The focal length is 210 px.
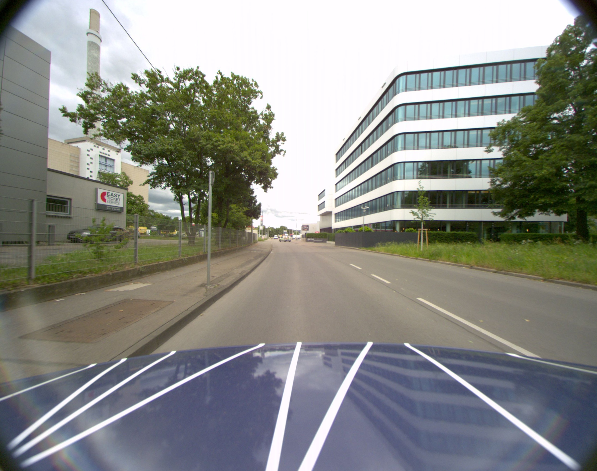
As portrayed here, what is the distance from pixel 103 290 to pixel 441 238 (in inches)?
1029

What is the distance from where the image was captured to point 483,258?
9.04 m

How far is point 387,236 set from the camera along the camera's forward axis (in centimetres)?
2246

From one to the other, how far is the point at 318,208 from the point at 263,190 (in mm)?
54110

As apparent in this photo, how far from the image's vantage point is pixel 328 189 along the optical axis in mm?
57782

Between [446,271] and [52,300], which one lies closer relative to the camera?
[52,300]

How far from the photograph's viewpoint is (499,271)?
8.15 metres

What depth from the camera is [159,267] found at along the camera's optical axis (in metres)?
7.27

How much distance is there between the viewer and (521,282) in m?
7.19

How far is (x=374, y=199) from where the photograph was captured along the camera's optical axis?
102 ft

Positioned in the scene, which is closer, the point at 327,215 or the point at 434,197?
the point at 434,197

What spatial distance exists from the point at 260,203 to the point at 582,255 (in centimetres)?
2807

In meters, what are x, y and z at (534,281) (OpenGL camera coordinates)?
(7.68, -1.43, -6.84)

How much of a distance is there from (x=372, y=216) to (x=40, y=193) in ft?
108

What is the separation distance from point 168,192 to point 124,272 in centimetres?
758

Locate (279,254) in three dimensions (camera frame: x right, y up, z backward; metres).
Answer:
(-1.83, -1.47, -19.14)

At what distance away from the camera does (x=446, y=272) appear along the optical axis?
914cm

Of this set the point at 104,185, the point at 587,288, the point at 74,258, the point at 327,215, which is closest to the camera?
the point at 587,288

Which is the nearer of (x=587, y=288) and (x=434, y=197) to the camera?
(x=587, y=288)

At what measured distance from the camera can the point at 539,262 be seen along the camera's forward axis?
7.23 meters

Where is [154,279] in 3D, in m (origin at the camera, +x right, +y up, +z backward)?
(-4.82, -1.38, -6.98)

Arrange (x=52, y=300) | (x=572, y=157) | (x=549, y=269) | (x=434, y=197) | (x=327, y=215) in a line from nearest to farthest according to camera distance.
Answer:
(x=52, y=300), (x=549, y=269), (x=572, y=157), (x=434, y=197), (x=327, y=215)

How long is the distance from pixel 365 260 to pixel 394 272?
4.34m
